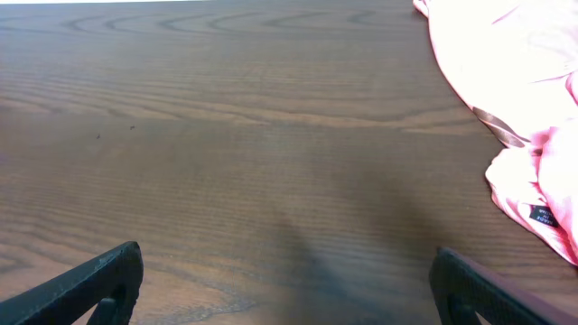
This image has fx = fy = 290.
point x=213, y=32 vs the small dark tag @ x=545, y=214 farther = point x=213, y=32
point x=205, y=270 distance from viewpoint (centimeters) = 22.1
camera range to point x=160, y=56 (centimeters) = 43.9
d(point x=287, y=40, the small dark tag @ x=545, y=214) (centimeters) = 36.8
camera depth of point x=526, y=188 (centimeters) = 23.2
sensor-to-point x=293, y=59 distance (centimeters) = 40.4
sensor-to-point x=524, y=216 distance (centimeters) = 22.1
